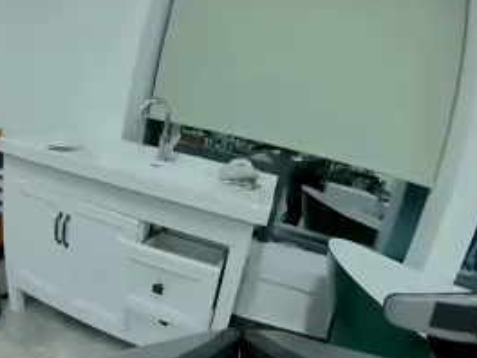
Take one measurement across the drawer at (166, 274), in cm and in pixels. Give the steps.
Physical size ≈ 24.8 cm
Endpoints: (129, 263), (216, 290)
Apparent size = sqrt((216 - 129)^2 + (290 - 263)^2) = 91 px
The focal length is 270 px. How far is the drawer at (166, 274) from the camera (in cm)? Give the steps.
Distance = focal length * physical size / apparent size = 270 * 24.8 / 91 = 73.6 cm
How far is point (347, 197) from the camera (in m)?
2.17
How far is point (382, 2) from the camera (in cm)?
113.4
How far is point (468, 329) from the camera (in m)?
0.14
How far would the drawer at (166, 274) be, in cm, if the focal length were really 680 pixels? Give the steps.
Distance = focal length * physical size / apparent size = 680 * 24.8 / 91 = 185.3 cm
